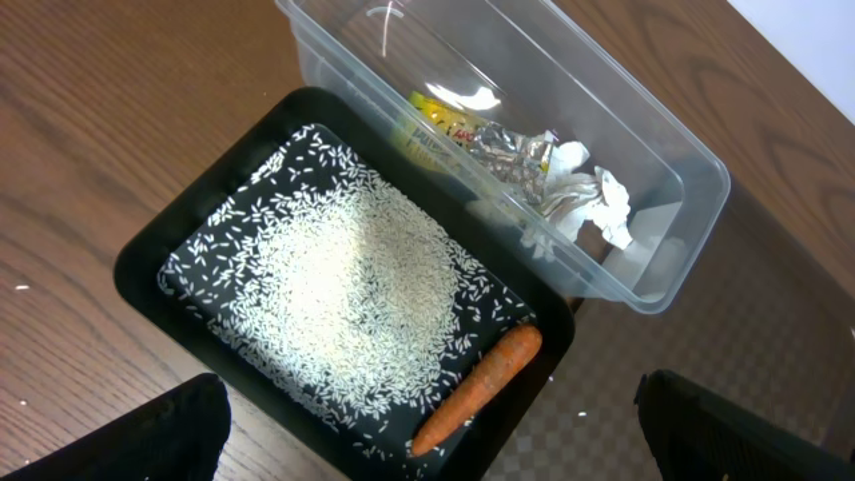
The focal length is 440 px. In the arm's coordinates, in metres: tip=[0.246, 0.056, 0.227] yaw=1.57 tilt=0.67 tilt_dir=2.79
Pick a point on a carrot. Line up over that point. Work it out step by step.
Carrot: at (509, 356)
Where the gripper would land: (342, 338)
Gap right in the image: about 0.119 m
Gap up in the image: about -0.012 m
Image right, in the arm's axes = (cos(yaw), sin(yaw)) = (cos(1.57), sin(1.57)) = (0.001, 1.000)
Image up, in the arm's axes = (-sin(yaw), cos(yaw)) = (-1.000, 0.001)
Move = gap right * image right + gap up * image up = 0.119 * (0.001, 1.000) + (-0.012) * (-1.000, 0.001) = (0.012, 0.119) m
Goal = tip + move = (0.246, 0.056) + (0.012, 0.119) = (0.258, 0.175) m
Distance to move = sqrt(0.012^2 + 0.119^2) = 0.120 m
Lined up already (within 0.02 m)? 0.120 >= 0.02, so no
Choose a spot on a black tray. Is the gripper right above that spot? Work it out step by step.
Black tray: at (310, 106)
Where the gripper would land: (342, 338)
Gap right in the image: about -0.033 m
Gap up in the image: about 0.168 m
Image right, in the arm's axes = (cos(yaw), sin(yaw)) = (cos(1.57), sin(1.57)) = (0.001, 1.000)
Image up, in the arm's axes = (-sin(yaw), cos(yaw)) = (-1.000, 0.001)
Move = gap right * image right + gap up * image up = -0.033 * (0.001, 1.000) + 0.168 * (-1.000, 0.001) = (-0.168, -0.033) m
Goal = tip + move = (0.246, 0.056) + (-0.168, -0.033) = (0.078, 0.023) m
Distance to move = sqrt((-0.168)^2 + (-0.033)^2) = 0.171 m
Lined up (within 0.02 m)? 0.171 >= 0.02, so no
